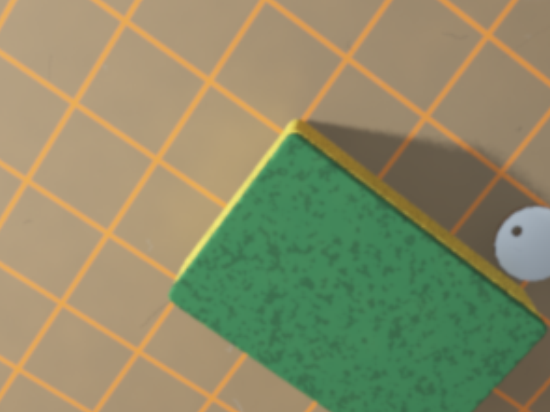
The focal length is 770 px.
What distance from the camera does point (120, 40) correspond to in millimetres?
264

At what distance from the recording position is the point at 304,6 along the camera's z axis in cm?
25.6

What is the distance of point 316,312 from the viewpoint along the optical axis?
24.7cm

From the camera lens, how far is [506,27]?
25.3cm

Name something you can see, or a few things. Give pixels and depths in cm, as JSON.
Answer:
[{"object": "sponge", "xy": [355, 295], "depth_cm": 24.5}, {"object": "key", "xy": [545, 252], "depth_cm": 26.7}]

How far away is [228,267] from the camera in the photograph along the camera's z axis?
0.806ft
